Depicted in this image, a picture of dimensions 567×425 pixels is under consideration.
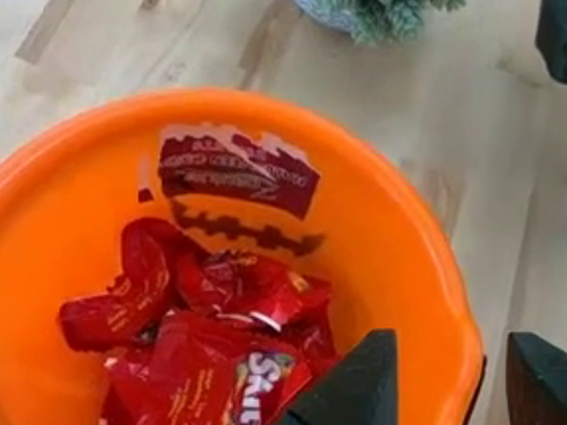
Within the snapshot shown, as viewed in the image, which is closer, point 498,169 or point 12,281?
point 12,281

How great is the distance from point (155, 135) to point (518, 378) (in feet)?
0.56

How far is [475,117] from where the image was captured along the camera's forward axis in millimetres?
404

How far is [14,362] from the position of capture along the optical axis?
0.23 m

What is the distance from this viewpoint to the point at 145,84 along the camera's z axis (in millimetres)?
382

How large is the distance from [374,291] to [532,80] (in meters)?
0.24

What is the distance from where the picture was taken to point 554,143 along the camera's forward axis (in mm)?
404

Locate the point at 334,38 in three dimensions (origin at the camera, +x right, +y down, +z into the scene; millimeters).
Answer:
(34, -109, 411)

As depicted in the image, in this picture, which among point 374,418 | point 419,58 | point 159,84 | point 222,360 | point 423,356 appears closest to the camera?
point 374,418

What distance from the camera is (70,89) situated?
37.4 cm

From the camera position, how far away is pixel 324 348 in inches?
11.34

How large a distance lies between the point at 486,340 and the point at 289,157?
17.8 centimetres

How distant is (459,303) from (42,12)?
29.8cm

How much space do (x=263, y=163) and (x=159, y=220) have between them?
5.2 cm

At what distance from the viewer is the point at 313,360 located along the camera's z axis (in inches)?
10.83

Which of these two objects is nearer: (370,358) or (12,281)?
(370,358)

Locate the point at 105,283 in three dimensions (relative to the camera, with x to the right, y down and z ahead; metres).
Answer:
(-0.071, 0.030, 0.278)

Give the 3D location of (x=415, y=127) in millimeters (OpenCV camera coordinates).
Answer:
(83, -53, 395)

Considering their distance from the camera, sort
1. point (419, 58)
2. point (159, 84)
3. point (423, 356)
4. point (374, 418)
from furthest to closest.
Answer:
point (419, 58), point (159, 84), point (423, 356), point (374, 418)

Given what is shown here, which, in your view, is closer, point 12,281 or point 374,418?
point 374,418

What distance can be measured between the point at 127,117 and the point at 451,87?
0.25 meters

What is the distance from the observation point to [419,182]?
1.247 feet

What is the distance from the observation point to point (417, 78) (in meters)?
0.41
